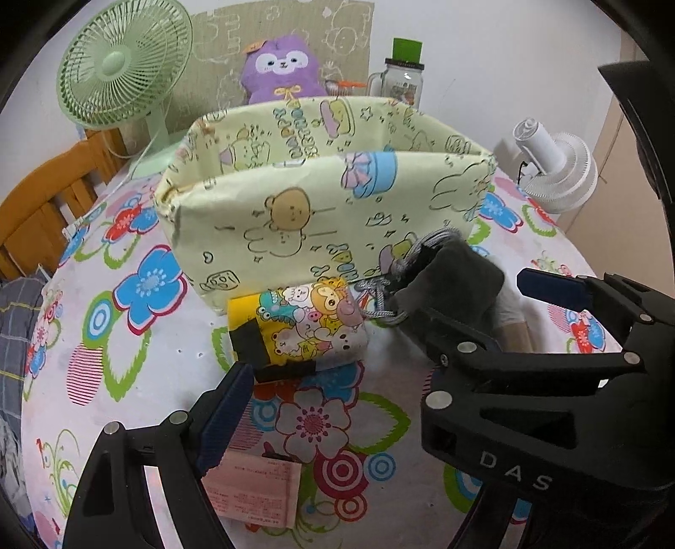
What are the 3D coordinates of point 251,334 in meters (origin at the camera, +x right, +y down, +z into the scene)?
(-0.049, 0.021, 0.135)

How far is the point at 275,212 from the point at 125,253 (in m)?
0.222

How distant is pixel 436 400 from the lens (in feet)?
0.201

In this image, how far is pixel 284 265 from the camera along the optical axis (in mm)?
145

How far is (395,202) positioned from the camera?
12.9 cm

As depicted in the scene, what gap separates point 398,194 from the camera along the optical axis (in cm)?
12.4

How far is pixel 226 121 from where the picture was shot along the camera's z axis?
7.00 inches

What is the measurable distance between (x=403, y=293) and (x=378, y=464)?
96 mm

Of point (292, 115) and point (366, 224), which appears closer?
point (366, 224)

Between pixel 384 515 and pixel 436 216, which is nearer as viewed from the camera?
pixel 384 515

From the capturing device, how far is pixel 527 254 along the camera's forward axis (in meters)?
0.222

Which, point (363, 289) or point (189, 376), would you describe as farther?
point (363, 289)

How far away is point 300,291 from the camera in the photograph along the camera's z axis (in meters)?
0.152

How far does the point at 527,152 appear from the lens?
0.475 metres

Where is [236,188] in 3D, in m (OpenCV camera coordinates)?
(-0.043, -0.044, 0.094)

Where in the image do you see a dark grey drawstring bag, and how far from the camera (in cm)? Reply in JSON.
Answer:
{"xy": [456, 283], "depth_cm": 13.0}

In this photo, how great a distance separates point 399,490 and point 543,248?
28.9 cm

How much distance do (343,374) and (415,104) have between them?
471 millimetres

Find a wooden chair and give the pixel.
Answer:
(38, 211)

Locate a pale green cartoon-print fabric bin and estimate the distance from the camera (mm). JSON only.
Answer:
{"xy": [321, 220], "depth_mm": 122}

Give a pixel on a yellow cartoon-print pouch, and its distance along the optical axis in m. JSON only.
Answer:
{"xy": [304, 325], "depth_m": 0.141}
